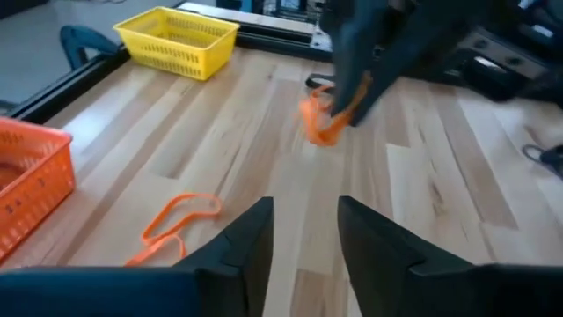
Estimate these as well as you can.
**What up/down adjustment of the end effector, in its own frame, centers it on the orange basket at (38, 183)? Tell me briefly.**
Go 3.8 centimetres down.

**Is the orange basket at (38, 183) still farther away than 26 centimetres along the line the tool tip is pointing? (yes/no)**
no

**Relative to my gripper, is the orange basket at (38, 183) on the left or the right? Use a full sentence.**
To bring the tool in line with the orange basket at (38, 183), nudge it left.

